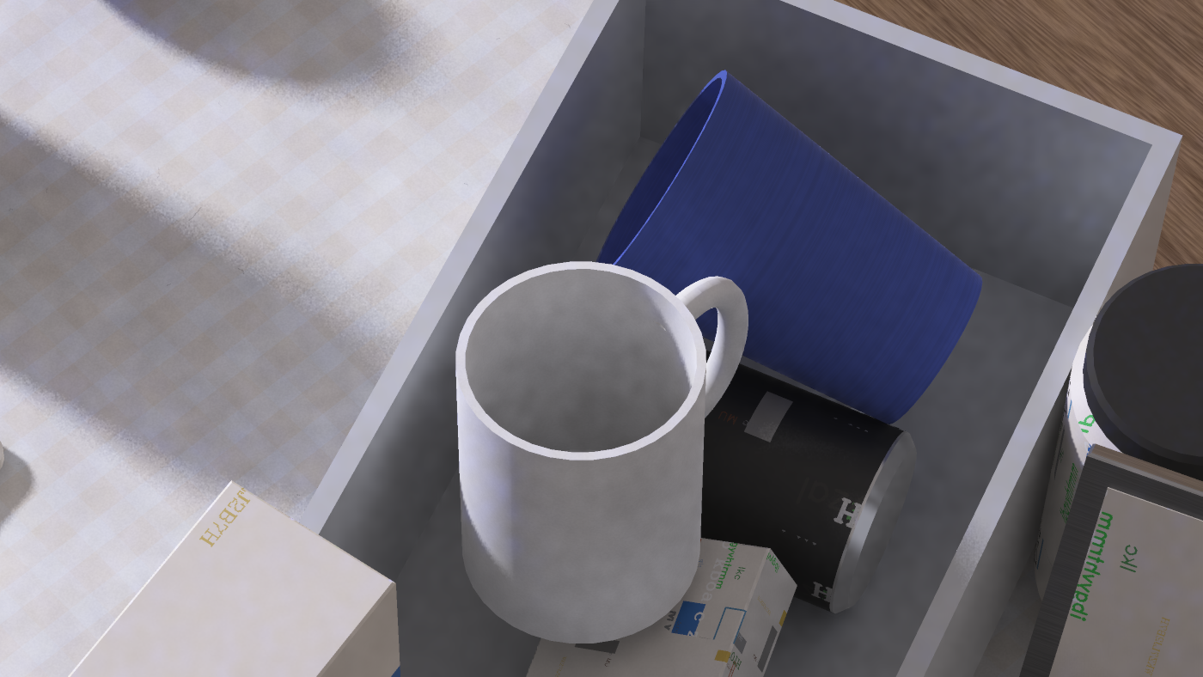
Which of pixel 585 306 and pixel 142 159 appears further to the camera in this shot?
pixel 142 159

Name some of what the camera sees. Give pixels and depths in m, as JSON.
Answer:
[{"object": "mug", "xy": [588, 393], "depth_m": 1.539}]

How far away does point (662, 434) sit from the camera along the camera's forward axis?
4.748 ft

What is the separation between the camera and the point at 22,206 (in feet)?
5.521

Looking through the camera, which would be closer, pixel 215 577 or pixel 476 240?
pixel 215 577

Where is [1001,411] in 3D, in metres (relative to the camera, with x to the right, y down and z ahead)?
(0.140, 0.026, 1.642)

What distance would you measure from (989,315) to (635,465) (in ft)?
0.827

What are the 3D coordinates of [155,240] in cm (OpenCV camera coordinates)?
(-15.9, -3.5, 167.6)

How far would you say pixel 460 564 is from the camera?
160.8 cm

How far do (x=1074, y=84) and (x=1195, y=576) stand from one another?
1420 mm

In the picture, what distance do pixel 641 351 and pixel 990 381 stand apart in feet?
0.606

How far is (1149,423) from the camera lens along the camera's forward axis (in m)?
1.473

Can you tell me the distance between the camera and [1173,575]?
1.448 meters

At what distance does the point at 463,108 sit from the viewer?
1707 millimetres

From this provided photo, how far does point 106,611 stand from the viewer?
1601 mm

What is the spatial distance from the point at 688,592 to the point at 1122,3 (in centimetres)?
140.0

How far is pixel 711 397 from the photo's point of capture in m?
1.544

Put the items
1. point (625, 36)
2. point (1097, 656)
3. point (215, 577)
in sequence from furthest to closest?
point (625, 36) → point (1097, 656) → point (215, 577)
